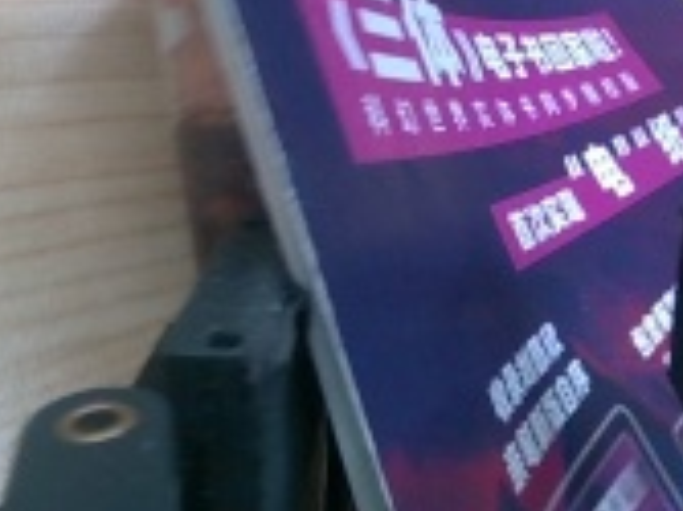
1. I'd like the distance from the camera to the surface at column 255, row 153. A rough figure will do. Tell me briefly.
That's 0.09m.
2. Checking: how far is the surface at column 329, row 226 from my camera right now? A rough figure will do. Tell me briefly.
Close to 0.09m.
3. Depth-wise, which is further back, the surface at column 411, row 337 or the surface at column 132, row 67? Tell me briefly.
That's the surface at column 132, row 67.
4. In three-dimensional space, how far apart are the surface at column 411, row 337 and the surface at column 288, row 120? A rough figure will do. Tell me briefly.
Straight line: 0.03m.
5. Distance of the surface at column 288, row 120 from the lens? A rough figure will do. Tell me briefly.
Estimated at 0.10m.
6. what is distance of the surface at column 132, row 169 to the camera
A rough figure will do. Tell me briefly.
Around 0.14m.
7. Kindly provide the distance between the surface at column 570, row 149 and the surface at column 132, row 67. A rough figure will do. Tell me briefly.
Estimated: 0.08m.
